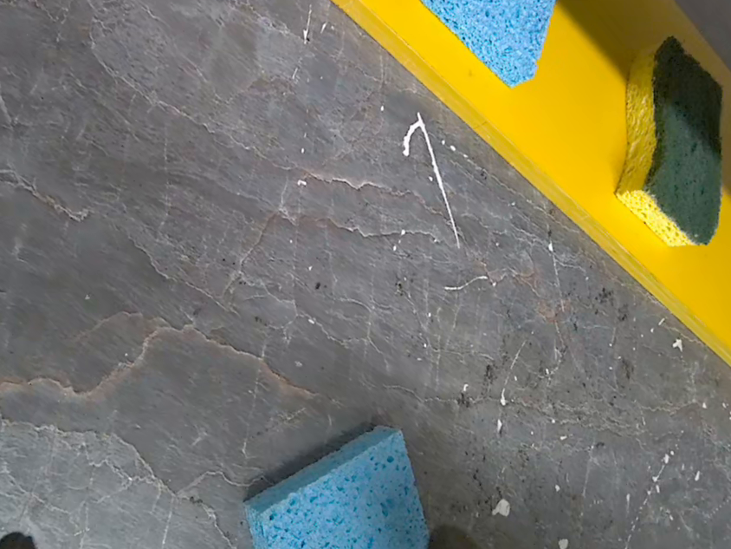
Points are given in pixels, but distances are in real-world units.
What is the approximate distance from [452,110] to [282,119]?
111mm

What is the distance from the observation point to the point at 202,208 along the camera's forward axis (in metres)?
0.233

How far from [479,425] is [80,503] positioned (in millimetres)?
204

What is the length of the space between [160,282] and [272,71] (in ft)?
0.349

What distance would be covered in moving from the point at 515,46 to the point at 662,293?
0.652ft

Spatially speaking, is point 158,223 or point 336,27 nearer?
point 158,223

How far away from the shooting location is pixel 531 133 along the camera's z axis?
0.358m

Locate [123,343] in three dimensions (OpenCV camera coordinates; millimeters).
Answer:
(-93, 24, 208)

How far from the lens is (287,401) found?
25.1 centimetres

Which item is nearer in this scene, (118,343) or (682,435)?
(118,343)

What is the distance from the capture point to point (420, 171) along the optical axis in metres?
0.314

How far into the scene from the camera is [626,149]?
16.41 inches

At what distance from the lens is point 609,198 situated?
399 millimetres

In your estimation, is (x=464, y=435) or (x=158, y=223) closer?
(x=158, y=223)

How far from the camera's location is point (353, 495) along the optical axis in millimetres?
251

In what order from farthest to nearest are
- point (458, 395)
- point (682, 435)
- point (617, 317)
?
point (682, 435) → point (617, 317) → point (458, 395)

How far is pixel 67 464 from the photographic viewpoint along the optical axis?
0.192 m

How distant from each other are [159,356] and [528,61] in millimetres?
247

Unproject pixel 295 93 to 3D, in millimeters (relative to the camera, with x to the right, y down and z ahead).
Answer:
(-34, -80, 268)

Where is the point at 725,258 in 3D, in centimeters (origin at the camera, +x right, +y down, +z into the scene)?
(24.6, -1.3, 48.4)

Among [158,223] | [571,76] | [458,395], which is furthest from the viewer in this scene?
[571,76]

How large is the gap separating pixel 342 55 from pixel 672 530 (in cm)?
34.9

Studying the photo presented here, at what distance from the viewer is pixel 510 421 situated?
1.119 ft
